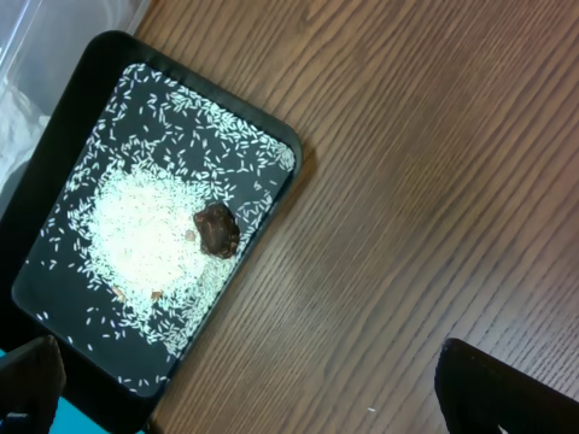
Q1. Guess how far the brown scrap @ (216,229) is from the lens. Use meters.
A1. The brown scrap @ (216,229) sits about 0.298 meters away.

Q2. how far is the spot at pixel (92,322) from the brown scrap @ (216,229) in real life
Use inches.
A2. That's roughly 5.8 inches.

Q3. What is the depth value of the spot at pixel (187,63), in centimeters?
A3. Somewhere near 31.4 centimeters.

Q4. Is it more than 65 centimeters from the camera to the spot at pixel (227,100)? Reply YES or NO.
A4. NO

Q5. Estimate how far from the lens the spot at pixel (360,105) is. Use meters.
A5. Close to 0.304 meters.

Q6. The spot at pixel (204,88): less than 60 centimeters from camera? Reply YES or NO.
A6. YES

